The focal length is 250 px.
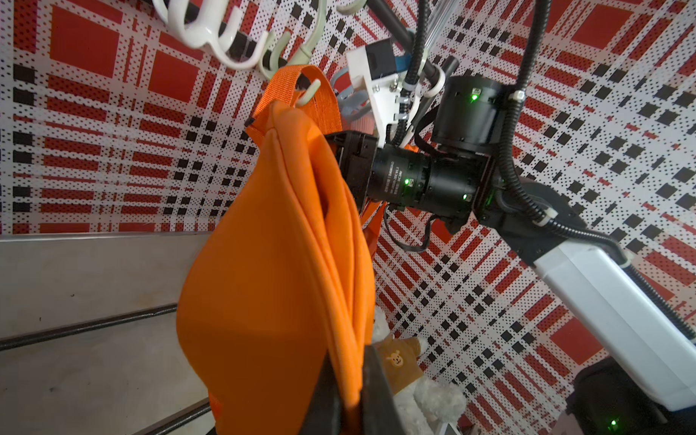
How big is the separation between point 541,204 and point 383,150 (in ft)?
0.461

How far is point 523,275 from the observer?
0.609 metres

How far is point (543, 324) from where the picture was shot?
585mm

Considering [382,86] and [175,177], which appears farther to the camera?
[175,177]

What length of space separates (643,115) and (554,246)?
522mm

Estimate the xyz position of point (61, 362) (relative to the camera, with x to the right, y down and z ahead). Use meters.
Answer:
(-0.403, 0.191, 0.360)

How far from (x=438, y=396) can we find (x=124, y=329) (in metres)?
0.615

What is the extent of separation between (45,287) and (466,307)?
2.833 feet

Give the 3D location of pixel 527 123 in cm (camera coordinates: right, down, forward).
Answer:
(43.0, -21.1, 60.9)

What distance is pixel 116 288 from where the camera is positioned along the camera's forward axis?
0.470 m

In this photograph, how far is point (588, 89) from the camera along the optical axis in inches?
21.35

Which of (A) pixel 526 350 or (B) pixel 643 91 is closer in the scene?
(B) pixel 643 91

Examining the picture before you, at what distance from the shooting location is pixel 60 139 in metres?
0.432

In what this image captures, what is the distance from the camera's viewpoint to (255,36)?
1.638ft

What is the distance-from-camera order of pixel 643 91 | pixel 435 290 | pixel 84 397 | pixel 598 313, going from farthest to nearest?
pixel 435 290
pixel 643 91
pixel 84 397
pixel 598 313

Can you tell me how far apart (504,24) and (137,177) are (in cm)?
93.0

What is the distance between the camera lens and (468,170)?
24.2 centimetres

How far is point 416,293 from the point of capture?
775 millimetres

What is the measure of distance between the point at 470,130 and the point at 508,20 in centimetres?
64.1

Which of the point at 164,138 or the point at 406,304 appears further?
the point at 406,304

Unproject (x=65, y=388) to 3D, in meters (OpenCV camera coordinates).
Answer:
(-0.378, 0.215, 0.344)

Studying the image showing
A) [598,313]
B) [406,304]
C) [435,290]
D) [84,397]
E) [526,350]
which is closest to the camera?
[598,313]

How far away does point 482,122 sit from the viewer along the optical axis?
0.728ft
